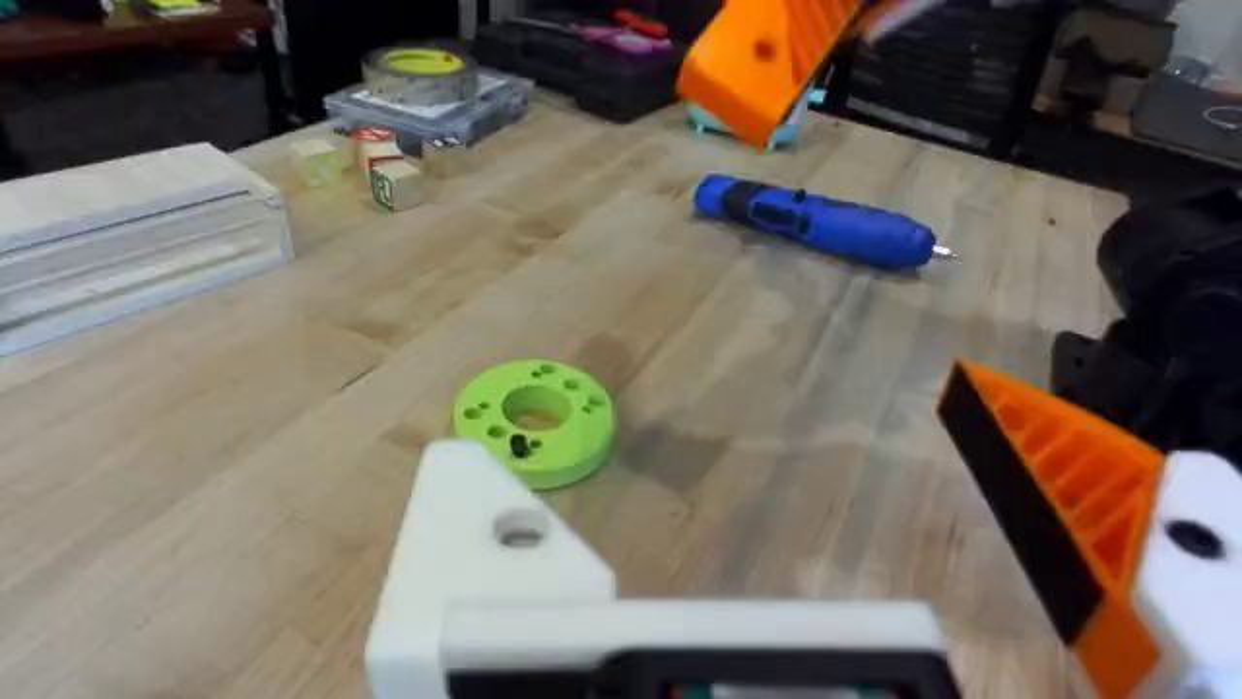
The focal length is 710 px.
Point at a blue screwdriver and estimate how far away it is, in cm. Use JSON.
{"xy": [816, 220], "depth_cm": 58.6}
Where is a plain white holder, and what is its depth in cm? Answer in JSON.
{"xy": [491, 569], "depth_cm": 10.1}
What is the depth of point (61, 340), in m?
0.418
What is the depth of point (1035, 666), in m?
0.318
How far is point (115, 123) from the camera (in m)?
2.715
